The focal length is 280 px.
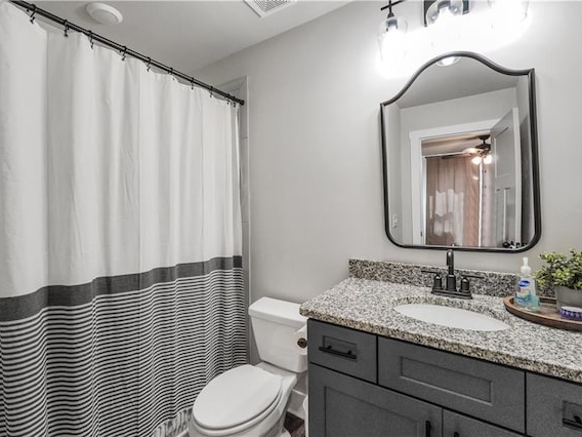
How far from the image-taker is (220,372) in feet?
5.95

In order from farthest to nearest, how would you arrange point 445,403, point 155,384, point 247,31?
point 247,31 → point 155,384 → point 445,403

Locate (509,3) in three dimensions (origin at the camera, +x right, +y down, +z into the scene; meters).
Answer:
(0.89, -0.87, 1.17)

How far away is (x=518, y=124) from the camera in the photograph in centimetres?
122

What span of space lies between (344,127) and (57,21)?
1375mm

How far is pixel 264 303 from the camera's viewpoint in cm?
177

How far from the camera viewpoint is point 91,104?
120cm

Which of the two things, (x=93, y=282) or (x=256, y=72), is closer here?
(x=93, y=282)

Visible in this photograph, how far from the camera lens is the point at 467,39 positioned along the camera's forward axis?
51.0 inches

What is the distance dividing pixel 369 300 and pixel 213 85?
1957 mm

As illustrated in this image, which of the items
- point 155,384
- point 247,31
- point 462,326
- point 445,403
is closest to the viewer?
point 445,403

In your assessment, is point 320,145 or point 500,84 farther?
point 320,145

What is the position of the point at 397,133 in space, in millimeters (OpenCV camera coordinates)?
(547, -439, 1470)

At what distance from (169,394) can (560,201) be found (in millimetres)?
2058

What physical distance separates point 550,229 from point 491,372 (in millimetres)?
731

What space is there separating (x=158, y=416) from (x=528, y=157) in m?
2.14

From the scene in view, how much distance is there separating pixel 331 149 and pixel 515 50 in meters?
0.89

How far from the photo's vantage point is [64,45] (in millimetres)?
1134

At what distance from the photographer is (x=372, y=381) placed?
37.8 inches

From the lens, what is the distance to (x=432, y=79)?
1372 millimetres

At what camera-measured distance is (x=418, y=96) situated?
1.41m

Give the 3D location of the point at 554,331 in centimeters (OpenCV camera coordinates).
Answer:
(82, 35, 90)
